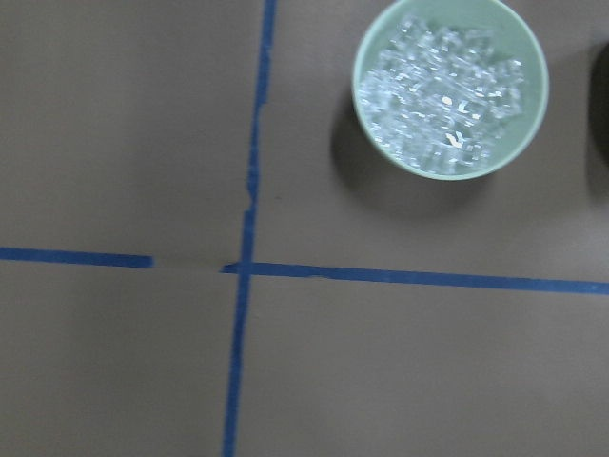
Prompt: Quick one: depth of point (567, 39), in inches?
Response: 14.3 inches

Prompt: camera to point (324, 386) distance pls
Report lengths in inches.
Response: 13.6 inches

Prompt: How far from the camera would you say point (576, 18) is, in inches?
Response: 14.4 inches

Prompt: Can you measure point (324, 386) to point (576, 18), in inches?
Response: 14.4 inches

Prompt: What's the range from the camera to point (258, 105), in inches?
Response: 13.9 inches

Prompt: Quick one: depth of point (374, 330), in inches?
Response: 13.7 inches

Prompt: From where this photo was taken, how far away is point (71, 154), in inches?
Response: 13.6 inches

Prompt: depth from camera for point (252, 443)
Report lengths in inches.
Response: 13.4 inches

